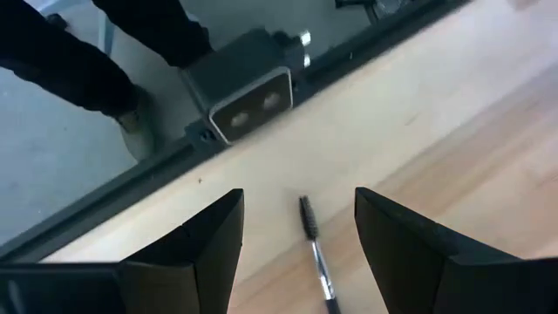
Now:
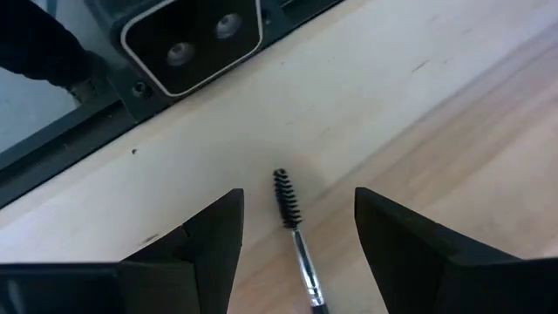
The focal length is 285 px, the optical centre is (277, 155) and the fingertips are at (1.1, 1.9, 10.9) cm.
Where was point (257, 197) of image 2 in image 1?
[286, 218]
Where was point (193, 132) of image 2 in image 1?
[241, 167]
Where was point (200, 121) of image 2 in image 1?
[246, 159]
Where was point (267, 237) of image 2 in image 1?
[291, 248]
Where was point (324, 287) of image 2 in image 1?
[336, 285]
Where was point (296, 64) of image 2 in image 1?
[317, 118]
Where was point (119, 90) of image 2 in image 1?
[190, 136]
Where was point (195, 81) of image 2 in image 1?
[245, 132]
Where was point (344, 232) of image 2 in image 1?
[353, 244]
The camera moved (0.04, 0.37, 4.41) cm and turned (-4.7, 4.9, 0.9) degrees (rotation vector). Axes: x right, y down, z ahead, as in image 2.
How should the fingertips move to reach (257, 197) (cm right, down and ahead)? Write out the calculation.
Match in image 1: (286, 218)
Lens distortion: small
With the camera's turn undone = (286, 218) rotated by (4.7, -4.9, -0.9) degrees = (262, 194)
Shift in x = 262 − 257 = 5 px, too small to triangulate
Estimated depth ≈ 11.8 cm
Right of the camera = (x − centre x) × depth ÷ focal length = (257 − 277) × 11.8 ÷ 285 = -0.8 cm
Down from the camera = (y − centre y) × depth ÷ focal length = (197 − 155) × 11.8 ÷ 285 = 1.7 cm
Offset = (right, down, depth) − fingertips = (-0.8, 1.7, 11.8) − (1.1, 1.9, 10.9) = (-1.9, -0.2, 0.9) cm
Between the fingers? maybe
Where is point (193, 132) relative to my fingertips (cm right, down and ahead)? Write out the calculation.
Match in image 1: (241, 167)
Lens distortion: small
With the camera's turn undone = (241, 167) rotated by (4.7, -4.9, -0.9) degrees = (216, 144)
Shift in x = 216 − 193 = 23 px
Pixels from centre = 216 − 277 = -61 px
Depth = (focal length × move right − pixels from centre × move ahead) ÷ shift = (285 × 0.04 − (-61) × 4.41) ÷ 23 = (11.4 − (-269.01)) ÷ 23 = 280.41 ÷ 23 = 12.2 cm
Right of the camera = (x − centre x) × depth ÷ focal length = (193 − 277) × 12.2 ÷ 285 = -3.6 cm
Down from the camera = (y − centre y) × depth ÷ focal length = (132 − 155) × 12.2 ÷ 285 = -1.0 cm
Offset = (right, down, depth) − fingertips = (-3.6, -1.0, 12.2) − (1.1, 1.9, 10.9) = (-4.7, -2.9, 1.3) cm
Between the fingers? no
